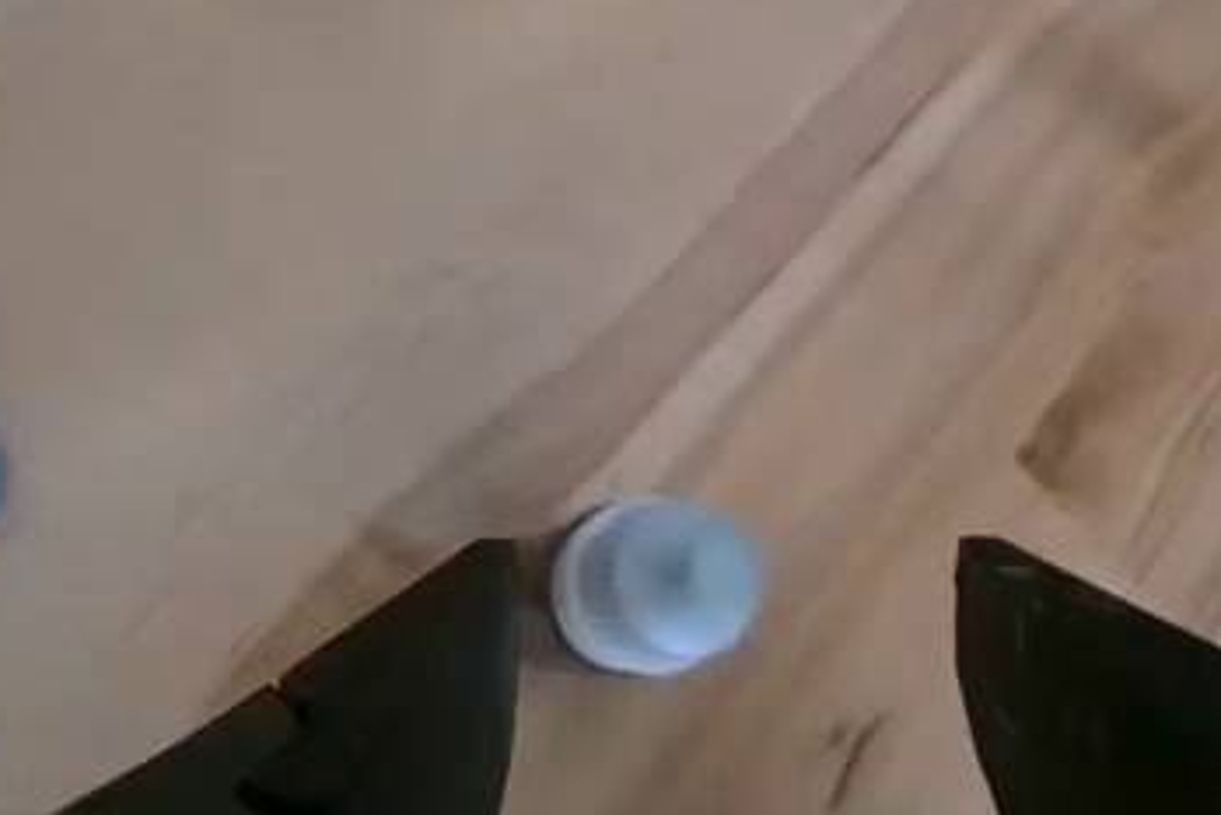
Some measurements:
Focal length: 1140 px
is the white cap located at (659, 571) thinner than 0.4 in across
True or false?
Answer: False.
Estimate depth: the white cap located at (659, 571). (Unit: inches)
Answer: About 4.1 in.
